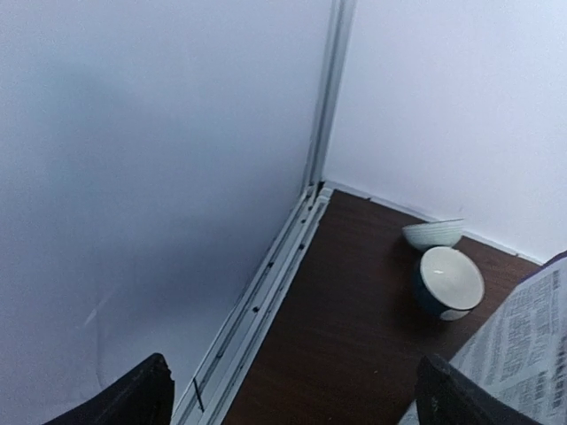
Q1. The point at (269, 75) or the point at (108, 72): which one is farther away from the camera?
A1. The point at (269, 75).

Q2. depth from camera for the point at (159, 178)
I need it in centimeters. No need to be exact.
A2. 18 cm.

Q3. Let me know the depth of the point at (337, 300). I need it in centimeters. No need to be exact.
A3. 41 cm.

